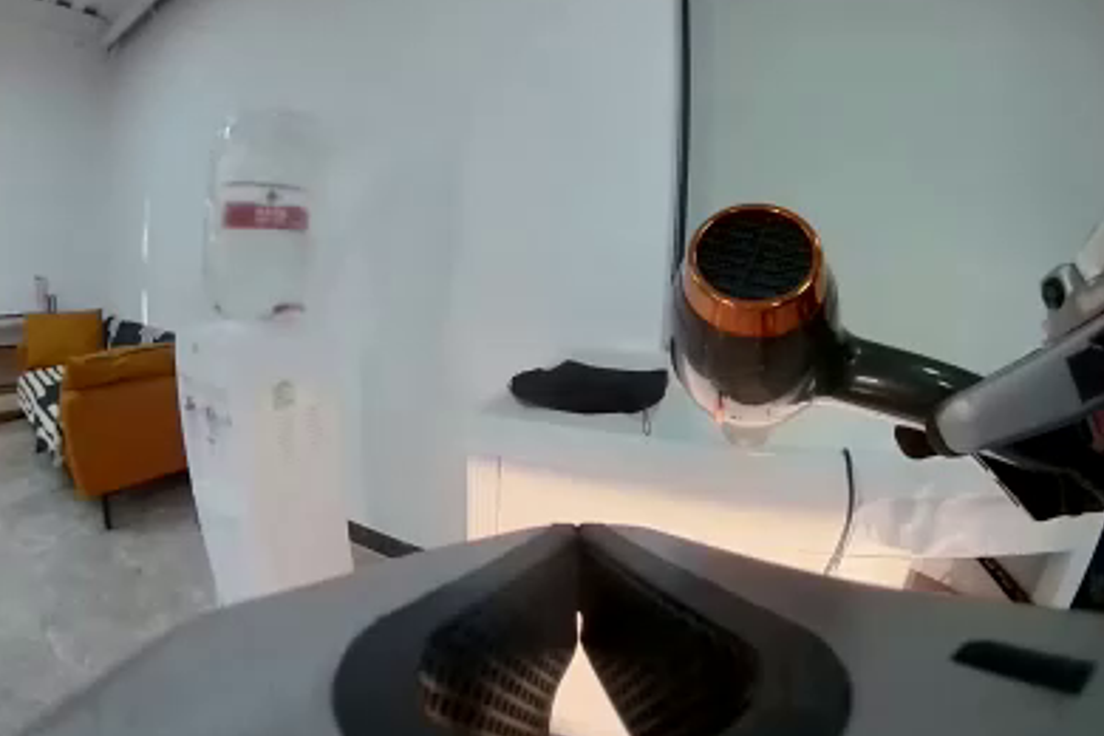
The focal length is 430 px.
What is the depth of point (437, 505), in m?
1.172
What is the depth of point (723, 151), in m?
1.002
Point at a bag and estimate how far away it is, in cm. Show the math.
Pixel: (587, 389)
Endpoints: (519, 372), (661, 400)
Span in pixels = √((661 - 519)² + (400 - 372)²) = 145 px
Physical span ≈ 27.2 cm
Depth = focal length × physical span / span in pixels = 430 × 27.2 / 145 = 80.7 cm
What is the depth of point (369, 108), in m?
1.208
